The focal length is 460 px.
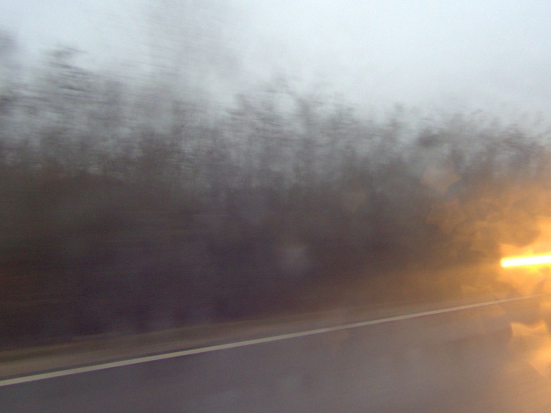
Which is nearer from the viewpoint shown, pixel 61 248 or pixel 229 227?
pixel 61 248

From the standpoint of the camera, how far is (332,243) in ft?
40.4

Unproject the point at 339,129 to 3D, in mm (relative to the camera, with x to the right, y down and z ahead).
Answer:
(3518, -4154, 26057)

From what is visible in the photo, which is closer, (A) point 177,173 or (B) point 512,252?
(A) point 177,173

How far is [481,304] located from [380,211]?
6012mm

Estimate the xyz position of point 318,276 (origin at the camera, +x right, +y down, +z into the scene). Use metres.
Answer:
(1.05, 1.69, 11.71)

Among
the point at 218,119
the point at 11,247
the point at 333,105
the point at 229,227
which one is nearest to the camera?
the point at 11,247

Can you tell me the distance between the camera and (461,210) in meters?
16.4

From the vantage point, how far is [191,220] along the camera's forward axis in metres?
9.49

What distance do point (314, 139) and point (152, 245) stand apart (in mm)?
17632

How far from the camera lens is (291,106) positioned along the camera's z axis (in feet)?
82.5

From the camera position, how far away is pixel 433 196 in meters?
18.3

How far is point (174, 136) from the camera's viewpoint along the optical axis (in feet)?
31.4

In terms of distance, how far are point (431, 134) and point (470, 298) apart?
71.1ft

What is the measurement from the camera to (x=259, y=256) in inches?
436

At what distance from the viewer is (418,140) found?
28.7m

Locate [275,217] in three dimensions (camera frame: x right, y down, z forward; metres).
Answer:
(0.00, 0.25, 11.38)

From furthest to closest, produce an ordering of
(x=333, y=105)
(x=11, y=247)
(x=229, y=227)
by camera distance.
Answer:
(x=333, y=105), (x=229, y=227), (x=11, y=247)

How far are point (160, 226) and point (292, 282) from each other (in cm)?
364

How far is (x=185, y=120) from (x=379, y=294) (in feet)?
22.0

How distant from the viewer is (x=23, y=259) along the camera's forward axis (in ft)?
26.5

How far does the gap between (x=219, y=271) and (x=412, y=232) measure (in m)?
6.63

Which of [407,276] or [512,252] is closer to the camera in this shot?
[407,276]
